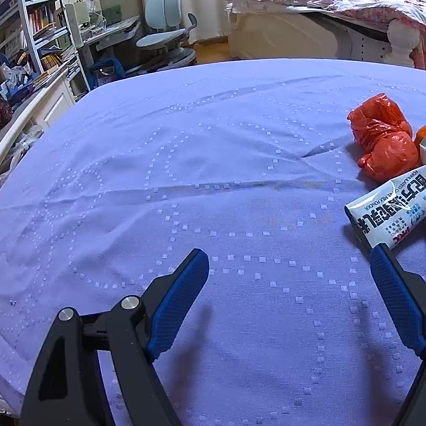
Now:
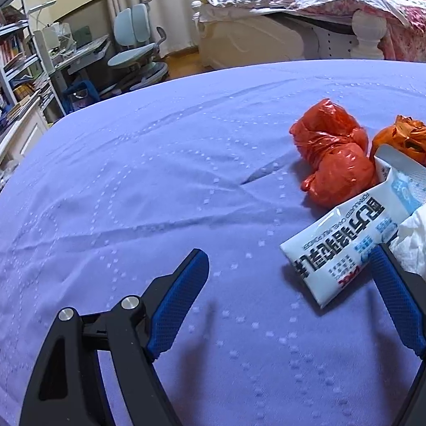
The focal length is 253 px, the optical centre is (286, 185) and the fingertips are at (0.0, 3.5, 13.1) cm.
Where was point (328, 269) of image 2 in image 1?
[385, 227]
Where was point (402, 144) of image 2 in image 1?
out of view
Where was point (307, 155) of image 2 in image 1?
[363, 138]
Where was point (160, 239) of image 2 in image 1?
[225, 197]
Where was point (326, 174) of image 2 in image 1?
[382, 153]
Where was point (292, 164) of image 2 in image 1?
[346, 146]
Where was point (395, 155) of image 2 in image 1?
out of view
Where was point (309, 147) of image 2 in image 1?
[366, 131]
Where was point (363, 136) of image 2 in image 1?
[409, 129]
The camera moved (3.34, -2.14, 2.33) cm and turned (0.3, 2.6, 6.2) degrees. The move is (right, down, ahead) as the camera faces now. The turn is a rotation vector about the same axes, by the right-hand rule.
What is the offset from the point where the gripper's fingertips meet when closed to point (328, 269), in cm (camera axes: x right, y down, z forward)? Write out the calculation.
Match in image 1: (385, 227)
Lens distortion: small
Corrected for the turn = (385, 227) rotated by (-0.3, -2.6, -6.2) degrees = (376, 217)
Parallax in y = 217 - 269 = -52 px
Pixels from centre = 217 - 185 = 32 px
Depth = (focal length * move down - pixels from centre * move ahead) / parallax = (253 * (-2.14) - 32 * 2.33) / (-52) = (-541.42 - 74.56) / (-52) = -615.98 / (-52) = 11.8 cm
Right of the camera ~ 2.0 cm
Down from the camera ~ 4.1 cm
From the fingertips = (right, down, depth) - fingertips = (2.0, 4.1, 11.8) - (0.0, 3.5, 13.1) = (2.0, 0.6, -1.3) cm
Between the fingers? maybe
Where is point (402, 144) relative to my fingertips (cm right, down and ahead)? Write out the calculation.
Match in image 1: out of view, so can't triangulate
Depth ~ 14.5 cm
Right of the camera ~ 7.2 cm
Down from the camera ~ -2.5 cm
From the fingertips = (right, down, depth) - fingertips = (7.2, -2.5, 14.5) - (0.0, 3.5, 13.1) = (7.2, -6.0, 1.4) cm
Between the fingers? no
